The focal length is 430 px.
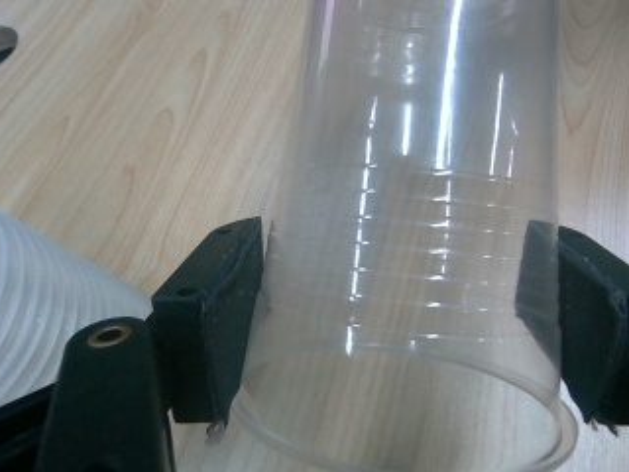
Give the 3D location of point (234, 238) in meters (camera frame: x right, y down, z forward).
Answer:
(-0.017, 0.001, 0.095)

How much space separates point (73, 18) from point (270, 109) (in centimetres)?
18.6

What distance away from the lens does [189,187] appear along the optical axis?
231mm

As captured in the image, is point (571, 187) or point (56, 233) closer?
point (571, 187)

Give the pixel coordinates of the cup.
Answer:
(419,246)

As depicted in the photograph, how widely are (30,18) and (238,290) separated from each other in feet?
1.160

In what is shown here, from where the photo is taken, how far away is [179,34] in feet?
0.955

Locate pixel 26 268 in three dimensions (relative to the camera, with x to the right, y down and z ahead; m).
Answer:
(-0.078, 0.009, 0.124)

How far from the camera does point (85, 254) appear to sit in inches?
8.88

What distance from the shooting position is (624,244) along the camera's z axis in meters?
0.171

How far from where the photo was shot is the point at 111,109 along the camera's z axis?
27.1 centimetres

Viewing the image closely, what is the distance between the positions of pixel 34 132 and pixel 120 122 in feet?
0.186

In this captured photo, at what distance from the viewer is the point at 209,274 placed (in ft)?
0.261

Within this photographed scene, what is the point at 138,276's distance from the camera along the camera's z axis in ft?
0.701

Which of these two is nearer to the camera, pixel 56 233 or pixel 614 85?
pixel 614 85

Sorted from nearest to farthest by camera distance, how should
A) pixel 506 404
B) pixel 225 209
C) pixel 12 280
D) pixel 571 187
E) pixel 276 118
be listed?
pixel 12 280 → pixel 506 404 → pixel 571 187 → pixel 225 209 → pixel 276 118

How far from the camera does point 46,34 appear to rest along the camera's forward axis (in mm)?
319

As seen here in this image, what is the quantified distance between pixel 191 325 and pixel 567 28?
263 millimetres
